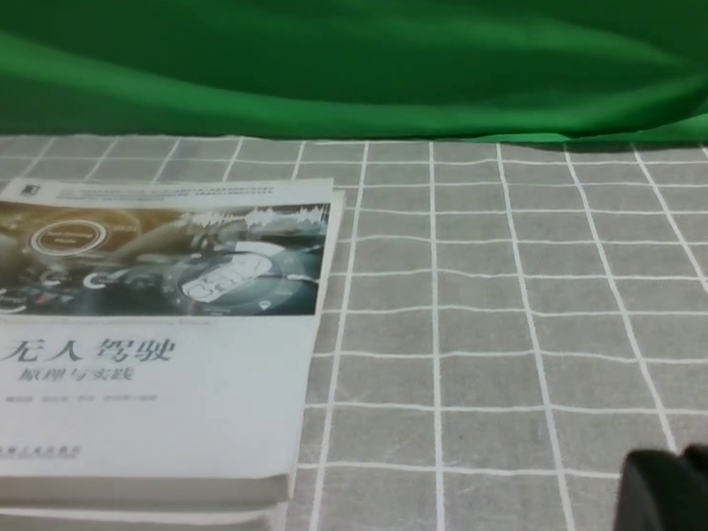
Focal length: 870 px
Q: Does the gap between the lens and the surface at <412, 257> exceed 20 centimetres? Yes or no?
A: yes
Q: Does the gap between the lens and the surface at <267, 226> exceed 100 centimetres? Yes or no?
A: no
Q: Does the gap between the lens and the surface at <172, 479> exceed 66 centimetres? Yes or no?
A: no
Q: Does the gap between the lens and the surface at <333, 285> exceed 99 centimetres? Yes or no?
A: no
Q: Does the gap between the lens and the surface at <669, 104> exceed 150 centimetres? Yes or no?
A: no
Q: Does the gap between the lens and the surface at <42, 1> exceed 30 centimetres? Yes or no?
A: yes
